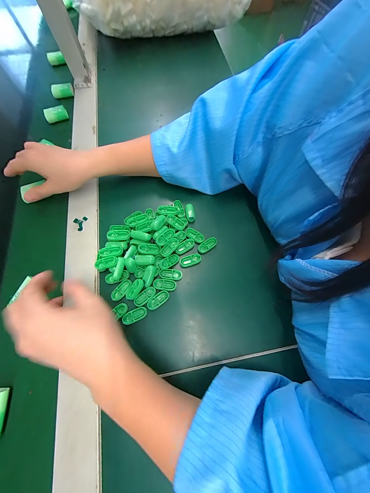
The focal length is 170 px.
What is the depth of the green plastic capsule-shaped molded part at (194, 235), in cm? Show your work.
Edge pixels: (185, 230), (203, 241)
Physical span ≈ 3.5 cm
Apparent span = √((203 - 185)² + (241 - 230)²) = 21 px
Depth = focal length × physical span / apparent span = 170 × 3.5 / 21 = 28.3 cm
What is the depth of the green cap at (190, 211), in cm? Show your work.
Edge pixels: (188, 203), (191, 222)
Physical span ≈ 3.4 cm
Apparent span = √((191 - 188)² + (222 - 203)²) = 19 px
Depth = focal length × physical span / apparent span = 170 × 3.4 / 19 = 30.4 cm
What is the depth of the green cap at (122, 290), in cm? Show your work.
Edge pixels: (129, 280), (112, 300)
Physical span ≈ 3.8 cm
Apparent span = √((129 - 112)² + (300 - 280)²) = 26 px
Depth = focal length × physical span / apparent span = 170 × 3.8 / 26 = 24.8 cm
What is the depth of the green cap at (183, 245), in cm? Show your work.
Edge pixels: (175, 252), (193, 240)
Physical span ≈ 3.5 cm
Apparent span = √((193 - 175)² + (252 - 240)²) = 22 px
Depth = focal length × physical span / apparent span = 170 × 3.5 / 22 = 27.0 cm
